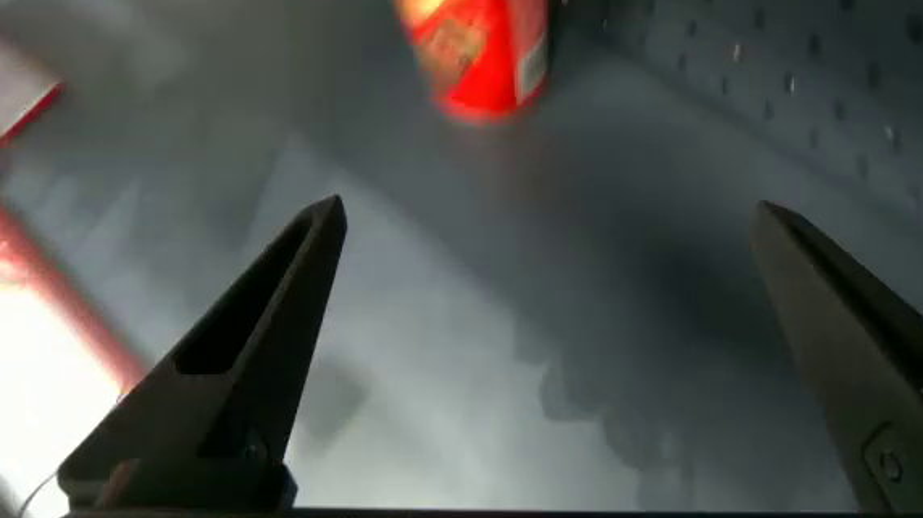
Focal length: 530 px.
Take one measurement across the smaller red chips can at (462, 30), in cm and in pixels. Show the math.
Actual size ≈ 6.8 cm
Edge pixels: (407, 30), (547, 30)
Size in the image = 547 − 407 = 140 px
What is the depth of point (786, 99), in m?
0.26
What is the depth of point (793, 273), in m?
0.10
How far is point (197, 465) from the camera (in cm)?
6.3
